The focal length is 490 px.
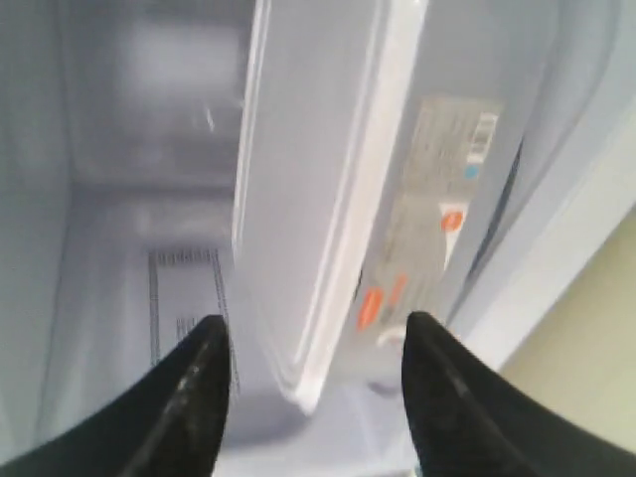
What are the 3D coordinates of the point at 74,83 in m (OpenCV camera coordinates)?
(-0.173, -0.096, 0.352)

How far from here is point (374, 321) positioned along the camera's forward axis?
18.1 cm

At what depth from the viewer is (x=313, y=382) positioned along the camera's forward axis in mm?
185

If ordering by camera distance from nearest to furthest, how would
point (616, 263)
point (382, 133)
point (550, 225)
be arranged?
point (382, 133) < point (550, 225) < point (616, 263)

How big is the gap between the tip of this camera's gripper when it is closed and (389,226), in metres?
0.054

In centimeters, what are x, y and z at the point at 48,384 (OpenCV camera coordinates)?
(-13.9, 8.6, 25.5)

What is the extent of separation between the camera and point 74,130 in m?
0.368

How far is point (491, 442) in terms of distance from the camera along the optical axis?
6.8 centimetres

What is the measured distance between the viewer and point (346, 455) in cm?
27.1

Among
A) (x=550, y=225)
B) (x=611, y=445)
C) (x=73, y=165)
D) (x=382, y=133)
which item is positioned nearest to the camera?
(x=611, y=445)

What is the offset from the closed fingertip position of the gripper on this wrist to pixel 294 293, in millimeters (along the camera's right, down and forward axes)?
(-8, -2, 73)

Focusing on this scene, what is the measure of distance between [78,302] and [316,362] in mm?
201

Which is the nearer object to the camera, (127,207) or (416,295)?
(416,295)

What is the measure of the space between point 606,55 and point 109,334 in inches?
11.75

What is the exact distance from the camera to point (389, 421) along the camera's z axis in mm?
266

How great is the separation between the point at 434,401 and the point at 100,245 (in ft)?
1.059

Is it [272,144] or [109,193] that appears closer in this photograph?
[272,144]

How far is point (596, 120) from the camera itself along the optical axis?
0.147m

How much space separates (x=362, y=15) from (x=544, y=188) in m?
0.083

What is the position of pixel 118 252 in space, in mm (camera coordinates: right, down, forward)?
(-147, 26, 366)

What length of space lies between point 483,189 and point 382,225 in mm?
38

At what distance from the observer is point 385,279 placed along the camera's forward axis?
6.68 inches

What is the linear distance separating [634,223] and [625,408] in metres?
0.073

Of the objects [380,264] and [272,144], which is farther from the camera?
[272,144]

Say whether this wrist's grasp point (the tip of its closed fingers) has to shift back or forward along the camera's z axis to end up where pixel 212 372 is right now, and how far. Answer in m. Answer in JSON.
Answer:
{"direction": "back", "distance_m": 0.021}

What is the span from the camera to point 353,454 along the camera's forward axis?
0.273 m

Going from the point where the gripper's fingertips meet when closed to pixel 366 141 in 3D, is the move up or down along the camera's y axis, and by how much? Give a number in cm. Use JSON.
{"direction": "up", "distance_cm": 5.4}
